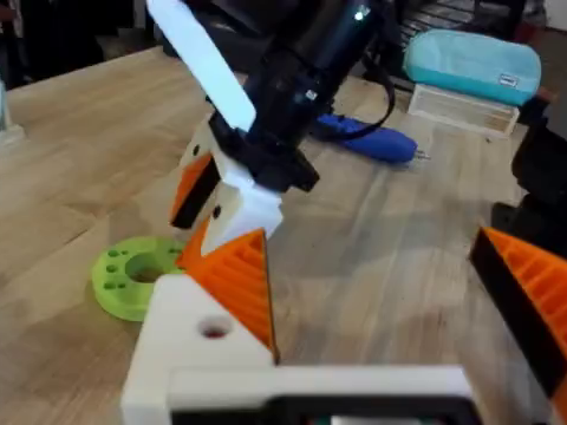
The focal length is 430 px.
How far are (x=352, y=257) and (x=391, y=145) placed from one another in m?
0.241

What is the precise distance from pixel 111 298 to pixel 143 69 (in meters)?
0.594

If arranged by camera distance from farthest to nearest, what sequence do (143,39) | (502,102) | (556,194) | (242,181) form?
(143,39) → (502,102) → (556,194) → (242,181)

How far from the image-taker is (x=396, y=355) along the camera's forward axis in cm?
35.5

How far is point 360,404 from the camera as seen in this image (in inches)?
3.95

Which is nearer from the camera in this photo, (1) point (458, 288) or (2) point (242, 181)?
(2) point (242, 181)

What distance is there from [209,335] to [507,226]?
0.503 metres

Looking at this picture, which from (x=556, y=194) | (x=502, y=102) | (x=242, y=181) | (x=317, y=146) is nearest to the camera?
(x=242, y=181)

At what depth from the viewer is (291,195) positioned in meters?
0.531

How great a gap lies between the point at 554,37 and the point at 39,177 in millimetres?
1898

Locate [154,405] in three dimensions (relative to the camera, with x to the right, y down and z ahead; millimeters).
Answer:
(-31, 47, 103)

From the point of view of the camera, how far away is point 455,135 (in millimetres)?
788

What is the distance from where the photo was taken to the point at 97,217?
436 mm

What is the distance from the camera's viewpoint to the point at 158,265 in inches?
14.70

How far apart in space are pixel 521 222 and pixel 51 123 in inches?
23.45

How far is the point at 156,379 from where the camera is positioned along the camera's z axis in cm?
11.0

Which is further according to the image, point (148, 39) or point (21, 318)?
point (148, 39)

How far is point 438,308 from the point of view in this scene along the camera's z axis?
0.410m

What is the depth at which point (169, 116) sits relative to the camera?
0.655 m

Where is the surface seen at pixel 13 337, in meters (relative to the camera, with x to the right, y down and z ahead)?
(-0.199, 0.092, 0.310)

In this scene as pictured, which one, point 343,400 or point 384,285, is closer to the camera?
point 343,400

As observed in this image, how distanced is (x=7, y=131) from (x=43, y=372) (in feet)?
1.147

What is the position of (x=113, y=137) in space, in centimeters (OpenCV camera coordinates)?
(-22.9, -10.1, 57.6)
